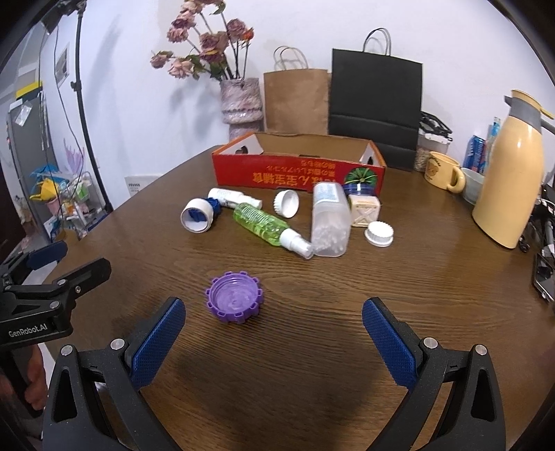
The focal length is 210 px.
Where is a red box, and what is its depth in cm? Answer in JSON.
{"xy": [257, 160], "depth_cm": 36.7}
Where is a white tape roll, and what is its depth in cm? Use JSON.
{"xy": [197, 205], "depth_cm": 28.2}
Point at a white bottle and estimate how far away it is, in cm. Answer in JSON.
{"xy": [330, 210], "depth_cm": 21.9}
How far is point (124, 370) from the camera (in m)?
0.047
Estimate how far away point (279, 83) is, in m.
0.527
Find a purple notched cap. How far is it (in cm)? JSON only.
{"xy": [236, 296], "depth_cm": 19.4}
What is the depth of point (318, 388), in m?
0.135
